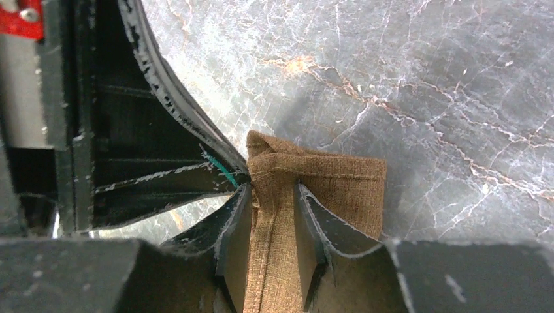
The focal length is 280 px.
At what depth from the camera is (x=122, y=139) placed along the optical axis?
0.10 meters

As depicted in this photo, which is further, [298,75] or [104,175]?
[298,75]

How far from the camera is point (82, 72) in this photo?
0.07 meters

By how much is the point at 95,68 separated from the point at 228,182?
0.08m

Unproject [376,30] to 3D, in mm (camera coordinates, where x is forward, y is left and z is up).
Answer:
(160, -58, 72)

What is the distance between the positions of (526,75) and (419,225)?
0.257 ft

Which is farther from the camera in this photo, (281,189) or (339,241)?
(281,189)

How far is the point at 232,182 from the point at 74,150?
76 mm

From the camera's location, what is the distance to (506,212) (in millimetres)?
115

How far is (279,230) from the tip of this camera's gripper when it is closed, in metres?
0.03

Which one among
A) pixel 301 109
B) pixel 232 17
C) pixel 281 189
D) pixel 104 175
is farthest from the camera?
pixel 232 17

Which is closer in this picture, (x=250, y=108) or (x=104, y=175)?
(x=104, y=175)

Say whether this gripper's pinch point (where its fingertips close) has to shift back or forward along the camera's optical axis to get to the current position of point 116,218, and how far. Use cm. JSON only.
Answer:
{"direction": "back", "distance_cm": 3.5}

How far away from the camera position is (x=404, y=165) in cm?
14.2

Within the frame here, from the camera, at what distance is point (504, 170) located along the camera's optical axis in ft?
0.38

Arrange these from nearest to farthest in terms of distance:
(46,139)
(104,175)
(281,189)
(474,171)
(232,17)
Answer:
(46,139)
(104,175)
(474,171)
(281,189)
(232,17)

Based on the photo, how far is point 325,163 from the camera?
14.4 cm

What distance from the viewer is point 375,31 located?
0.16 metres

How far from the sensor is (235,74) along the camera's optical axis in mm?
230

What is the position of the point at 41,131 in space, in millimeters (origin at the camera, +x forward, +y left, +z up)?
(68, 57, 6)

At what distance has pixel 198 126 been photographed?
10.7 centimetres

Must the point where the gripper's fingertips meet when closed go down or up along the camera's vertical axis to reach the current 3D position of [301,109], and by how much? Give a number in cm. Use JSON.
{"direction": "up", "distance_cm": 4.8}

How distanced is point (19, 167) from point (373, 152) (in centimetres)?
14.4

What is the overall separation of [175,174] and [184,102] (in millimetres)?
37

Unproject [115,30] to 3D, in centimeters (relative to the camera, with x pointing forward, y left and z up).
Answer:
(7.2, 4.1, 3.3)

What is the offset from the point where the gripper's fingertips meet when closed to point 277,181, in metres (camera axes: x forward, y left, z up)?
(0.002, -0.003, 0.004)

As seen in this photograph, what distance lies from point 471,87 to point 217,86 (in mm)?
183
